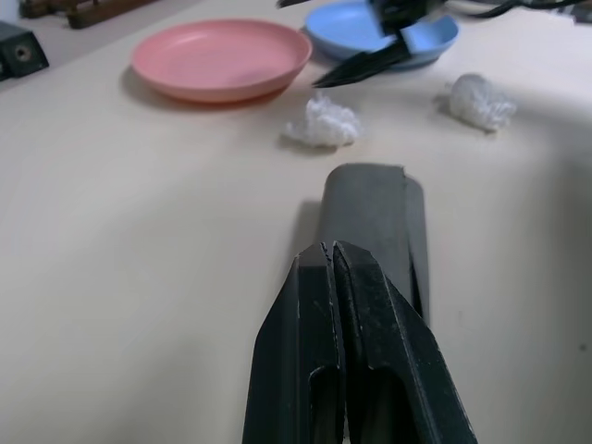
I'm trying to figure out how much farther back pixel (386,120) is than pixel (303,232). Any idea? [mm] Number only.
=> 95
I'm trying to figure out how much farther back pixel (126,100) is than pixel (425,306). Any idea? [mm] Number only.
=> 205
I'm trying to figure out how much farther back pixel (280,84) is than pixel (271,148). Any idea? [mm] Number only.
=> 58
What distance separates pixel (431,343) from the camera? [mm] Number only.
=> 62
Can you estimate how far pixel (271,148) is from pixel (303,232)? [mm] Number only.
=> 99
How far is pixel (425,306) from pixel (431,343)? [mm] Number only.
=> 112
